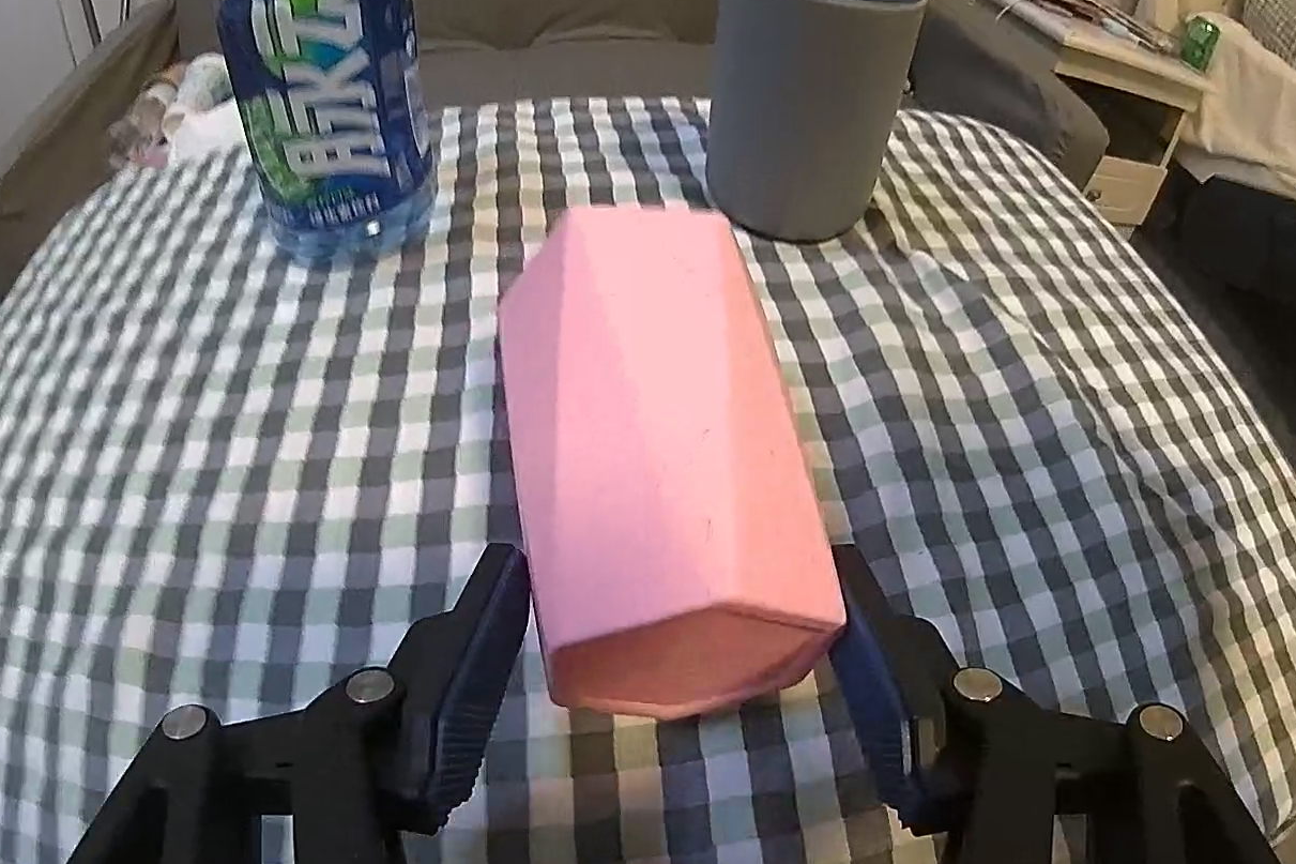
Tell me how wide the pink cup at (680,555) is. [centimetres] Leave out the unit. 4.8
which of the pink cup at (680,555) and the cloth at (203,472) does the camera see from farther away cloth
